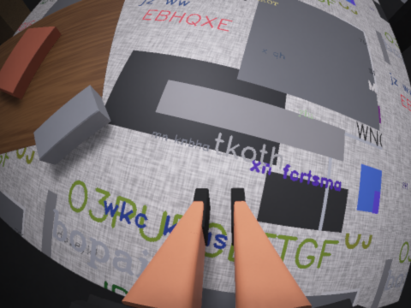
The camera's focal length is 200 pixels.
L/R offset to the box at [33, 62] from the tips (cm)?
Left 25.7 centimetres
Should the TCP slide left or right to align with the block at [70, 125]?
Left
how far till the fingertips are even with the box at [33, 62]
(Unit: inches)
3.5 inches
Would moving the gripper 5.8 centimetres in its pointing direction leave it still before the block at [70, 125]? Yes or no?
No
